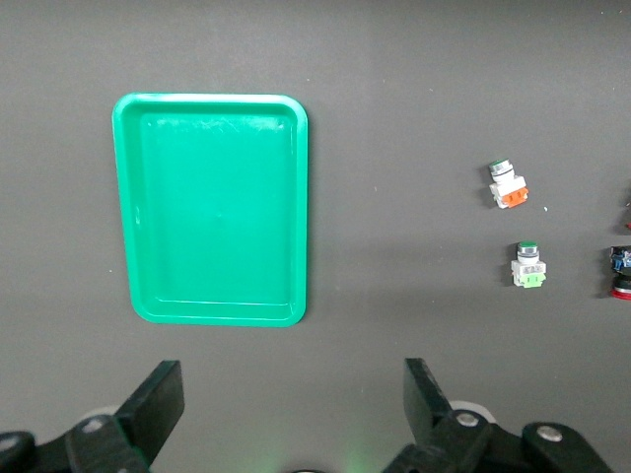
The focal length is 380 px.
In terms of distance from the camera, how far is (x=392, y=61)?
0.51 meters

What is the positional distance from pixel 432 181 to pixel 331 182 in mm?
144

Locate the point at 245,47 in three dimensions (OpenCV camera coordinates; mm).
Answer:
(-97, -259, 509)

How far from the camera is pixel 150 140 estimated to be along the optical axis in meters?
0.54

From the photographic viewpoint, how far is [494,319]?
593mm

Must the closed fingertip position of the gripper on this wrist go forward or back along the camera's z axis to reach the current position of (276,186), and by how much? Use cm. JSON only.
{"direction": "forward", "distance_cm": 38.7}

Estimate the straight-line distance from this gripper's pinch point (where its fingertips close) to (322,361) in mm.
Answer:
474

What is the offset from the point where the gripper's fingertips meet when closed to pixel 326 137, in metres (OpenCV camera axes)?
(0.022, -0.207, 0.369)

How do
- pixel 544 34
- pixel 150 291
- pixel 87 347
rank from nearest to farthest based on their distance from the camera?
pixel 544 34, pixel 150 291, pixel 87 347

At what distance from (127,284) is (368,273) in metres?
0.38

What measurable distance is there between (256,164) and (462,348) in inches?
16.87

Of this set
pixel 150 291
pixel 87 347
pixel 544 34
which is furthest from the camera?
pixel 87 347

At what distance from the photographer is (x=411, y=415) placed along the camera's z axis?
0.455ft

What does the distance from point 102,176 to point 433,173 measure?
0.48m

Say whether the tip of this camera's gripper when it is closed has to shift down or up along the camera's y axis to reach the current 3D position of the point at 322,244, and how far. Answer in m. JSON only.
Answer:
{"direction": "up", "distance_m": 0.056}

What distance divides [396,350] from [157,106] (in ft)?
1.66

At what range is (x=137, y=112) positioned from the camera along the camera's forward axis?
0.52 metres

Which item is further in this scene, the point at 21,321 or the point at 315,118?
the point at 21,321

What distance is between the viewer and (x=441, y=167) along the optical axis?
0.54 meters

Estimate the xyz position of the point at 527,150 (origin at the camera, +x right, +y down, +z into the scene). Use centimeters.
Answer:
(29.3, -12.7, 53.0)

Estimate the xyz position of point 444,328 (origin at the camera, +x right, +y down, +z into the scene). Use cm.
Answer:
(19.7, 13.8, 59.9)

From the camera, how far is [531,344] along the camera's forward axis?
0.60m

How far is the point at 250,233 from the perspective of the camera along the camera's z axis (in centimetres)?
57.0

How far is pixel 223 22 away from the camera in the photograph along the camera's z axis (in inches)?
19.75

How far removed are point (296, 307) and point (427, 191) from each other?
256mm

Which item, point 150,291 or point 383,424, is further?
point 383,424
